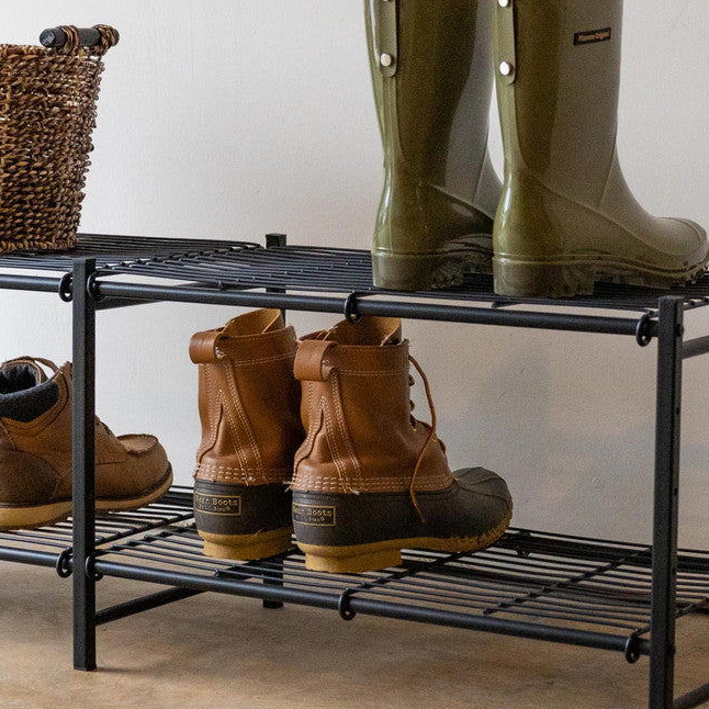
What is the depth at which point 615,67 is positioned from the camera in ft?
6.72

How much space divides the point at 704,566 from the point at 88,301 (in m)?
0.86

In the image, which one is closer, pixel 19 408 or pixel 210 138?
pixel 19 408

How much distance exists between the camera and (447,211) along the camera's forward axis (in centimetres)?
209

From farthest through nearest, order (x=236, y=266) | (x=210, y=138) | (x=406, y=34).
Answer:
(x=210, y=138)
(x=236, y=266)
(x=406, y=34)

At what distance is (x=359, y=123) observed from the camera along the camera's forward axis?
110 inches

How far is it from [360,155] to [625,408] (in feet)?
1.88

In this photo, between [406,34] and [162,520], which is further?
[162,520]

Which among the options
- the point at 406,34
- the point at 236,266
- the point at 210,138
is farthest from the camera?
the point at 210,138

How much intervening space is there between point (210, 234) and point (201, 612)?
695 millimetres

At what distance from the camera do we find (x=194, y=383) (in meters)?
2.97

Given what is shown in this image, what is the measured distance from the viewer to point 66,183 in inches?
97.1

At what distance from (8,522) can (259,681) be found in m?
0.40

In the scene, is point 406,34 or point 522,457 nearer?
point 406,34

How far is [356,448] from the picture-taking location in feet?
7.05

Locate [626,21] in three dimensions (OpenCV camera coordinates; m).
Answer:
(0.39, -0.48, 2.57)

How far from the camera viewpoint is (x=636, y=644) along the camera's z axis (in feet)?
6.37

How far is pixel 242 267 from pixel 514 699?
0.66 meters

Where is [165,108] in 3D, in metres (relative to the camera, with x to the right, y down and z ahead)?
(-0.32, -0.41, 2.95)

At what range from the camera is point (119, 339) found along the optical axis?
305cm

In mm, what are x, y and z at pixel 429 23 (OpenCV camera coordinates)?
(85, -377, 2036)

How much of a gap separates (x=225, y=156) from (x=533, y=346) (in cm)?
61

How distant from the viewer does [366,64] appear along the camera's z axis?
2800 millimetres
